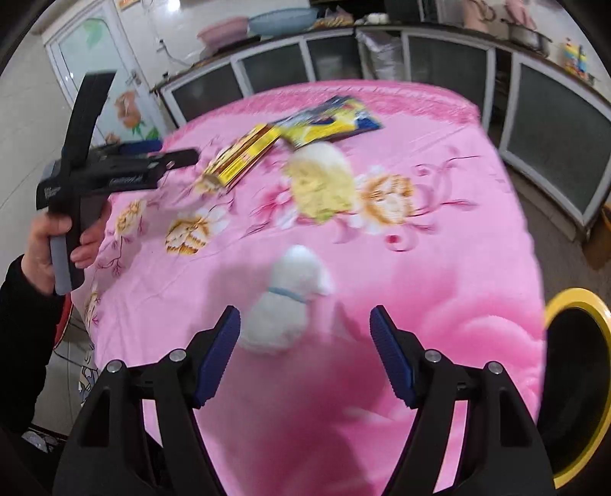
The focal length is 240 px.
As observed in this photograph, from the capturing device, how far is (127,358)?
0.578 ft

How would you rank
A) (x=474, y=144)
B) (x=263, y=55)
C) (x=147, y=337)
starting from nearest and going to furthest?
1. (x=147, y=337)
2. (x=474, y=144)
3. (x=263, y=55)

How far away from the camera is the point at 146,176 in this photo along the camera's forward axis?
0.482ft

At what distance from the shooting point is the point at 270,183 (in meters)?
0.296

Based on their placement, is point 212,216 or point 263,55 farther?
point 263,55

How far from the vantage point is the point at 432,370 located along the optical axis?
0.216 ft

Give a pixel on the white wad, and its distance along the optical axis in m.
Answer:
(283, 305), 0.155 m

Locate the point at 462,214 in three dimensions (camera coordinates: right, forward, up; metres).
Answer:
(0.164, 0.205, 0.035)

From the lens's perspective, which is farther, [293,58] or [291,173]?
[293,58]

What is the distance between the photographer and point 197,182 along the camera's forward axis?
13.69 inches

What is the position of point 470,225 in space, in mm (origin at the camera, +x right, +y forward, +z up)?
(168, 196, 23)

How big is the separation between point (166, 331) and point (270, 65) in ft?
5.188

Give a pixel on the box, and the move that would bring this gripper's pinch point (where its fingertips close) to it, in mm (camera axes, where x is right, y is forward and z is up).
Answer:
[244,157], offset (-84, 164, 160)

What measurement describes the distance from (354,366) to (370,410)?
0.034 meters

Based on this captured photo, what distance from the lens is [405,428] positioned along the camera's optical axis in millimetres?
107

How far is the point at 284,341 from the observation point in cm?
14.5

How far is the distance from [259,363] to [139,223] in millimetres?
322

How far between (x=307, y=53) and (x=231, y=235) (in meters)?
1.581

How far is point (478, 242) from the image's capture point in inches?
7.18
